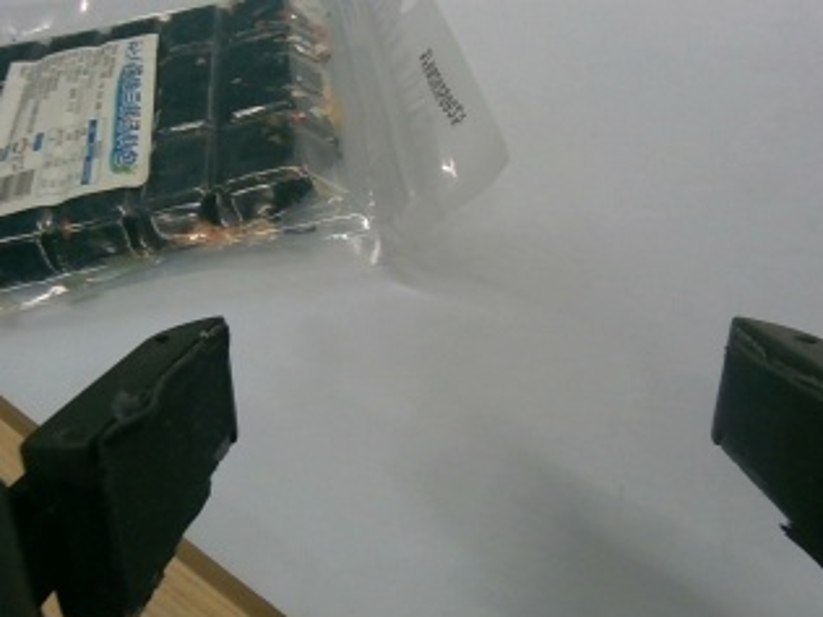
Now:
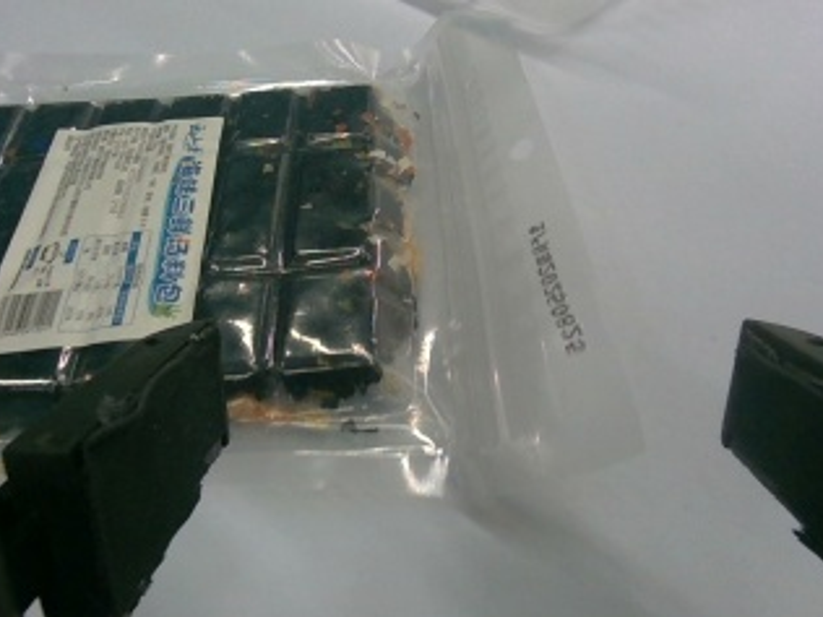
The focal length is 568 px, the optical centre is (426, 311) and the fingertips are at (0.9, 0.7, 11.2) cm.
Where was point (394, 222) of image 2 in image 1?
[314, 86]
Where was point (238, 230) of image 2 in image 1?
[179, 106]
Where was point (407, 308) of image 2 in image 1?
[331, 144]
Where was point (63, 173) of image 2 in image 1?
[22, 92]
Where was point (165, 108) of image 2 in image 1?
[105, 35]
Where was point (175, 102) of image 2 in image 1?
[113, 30]
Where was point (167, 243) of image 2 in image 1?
[121, 124]
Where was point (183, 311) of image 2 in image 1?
[141, 167]
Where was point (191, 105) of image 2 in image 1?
[128, 29]
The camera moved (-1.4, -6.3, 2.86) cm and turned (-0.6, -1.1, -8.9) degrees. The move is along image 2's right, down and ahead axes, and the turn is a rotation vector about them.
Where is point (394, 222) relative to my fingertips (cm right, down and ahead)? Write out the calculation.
Match in image 1: (314, 86)
Lens distortion: small
Corrected for the turn = (314, 86) rotated by (0.6, 1.1, 8.9) degrees = (361, 66)
Shift in y = 66 - 222 = -156 px
Pixels from centre = 66 - 311 = -245 px
Depth = (focal length * move down - pixels from centre * move ahead) / shift = (568 * (-6.3) - (-245) * 2.86) / (-156) = (-3578.4 - (-700.7)) / (-156) = -2877.7 / (-156) = 18.4 cm
Right of the camera = (x - centre x) * depth / focal length = (394 - 426) * 18.4 / 568 = -1.0 cm
Down from the camera = (y - centre y) * depth / focal length = (222 - 311) * 18.4 / 568 = -2.9 cm
From the fingertips = (right, down, depth) - fingertips = (-1.0, -2.9, 18.4) - (0.9, 0.7, 11.2) = (-1.9, -3.6, 7.2) cm
Between the fingers? no
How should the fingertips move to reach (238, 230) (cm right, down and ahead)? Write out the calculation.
Match in image 1: (179, 106)
Lens distortion: small
Corrected for the turn = (179, 106) rotated by (0.6, 1.1, 8.9) degrees = (226, 66)
Shift in y = 66 - 230 = -164 px
Pixels from centre = 66 - 311 = -245 px
Depth = (focal length * move down - pixels from centre * move ahead) / shift = (568 * (-6.3) - (-245) * 2.86) / (-164) = (-3578.4 - (-700.7)) / (-164) = -2877.7 / (-164) = 17.5 cm
Right of the camera = (x - centre x) * depth / focal length = (238 - 426) * 17.5 / 568 = -5.8 cm
Down from the camera = (y - centre y) * depth / focal length = (230 - 311) * 17.5 / 568 = -2.5 cm
From the fingertips = (right, down, depth) - fingertips = (-5.8, -2.5, 17.5) - (0.9, 0.7, 11.2) = (-6.7, -3.2, 6.3) cm
Between the fingers? no
